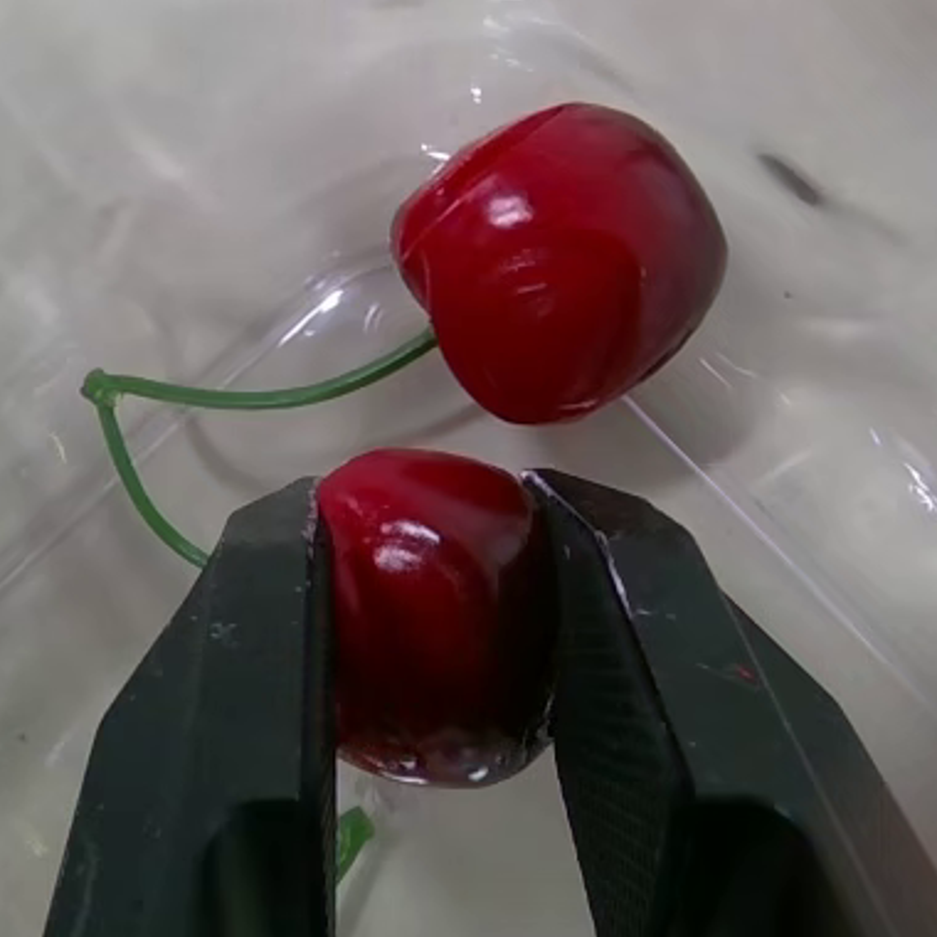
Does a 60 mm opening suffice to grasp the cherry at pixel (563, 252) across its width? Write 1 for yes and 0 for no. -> 1
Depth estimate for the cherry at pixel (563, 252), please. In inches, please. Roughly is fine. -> 4
